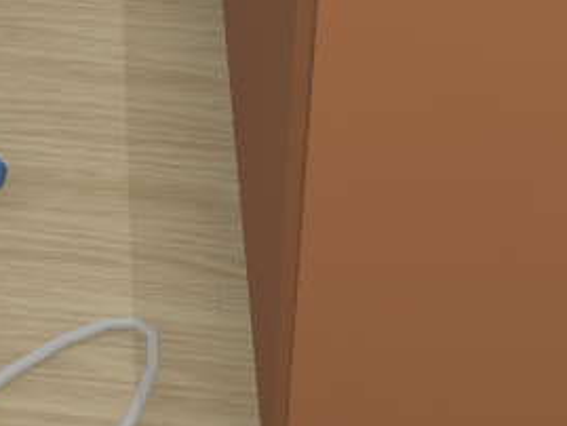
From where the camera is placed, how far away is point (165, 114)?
59.4 cm

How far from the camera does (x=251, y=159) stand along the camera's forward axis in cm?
48.2

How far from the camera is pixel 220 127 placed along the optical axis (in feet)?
1.939

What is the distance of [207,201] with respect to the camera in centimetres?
56.7

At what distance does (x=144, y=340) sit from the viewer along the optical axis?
0.525 metres

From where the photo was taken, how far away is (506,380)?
0.418 m
